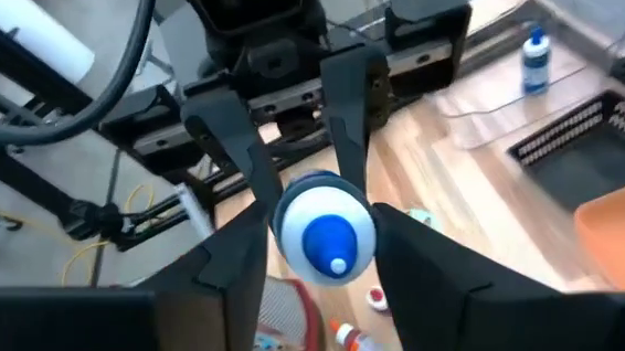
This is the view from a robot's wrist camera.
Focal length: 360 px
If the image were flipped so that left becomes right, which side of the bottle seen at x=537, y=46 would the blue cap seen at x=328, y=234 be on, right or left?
right
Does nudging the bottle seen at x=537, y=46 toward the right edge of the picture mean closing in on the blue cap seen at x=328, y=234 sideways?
no
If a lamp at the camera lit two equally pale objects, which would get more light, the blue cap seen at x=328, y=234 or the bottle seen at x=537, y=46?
the blue cap
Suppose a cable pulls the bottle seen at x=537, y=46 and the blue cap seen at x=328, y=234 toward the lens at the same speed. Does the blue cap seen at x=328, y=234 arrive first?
yes
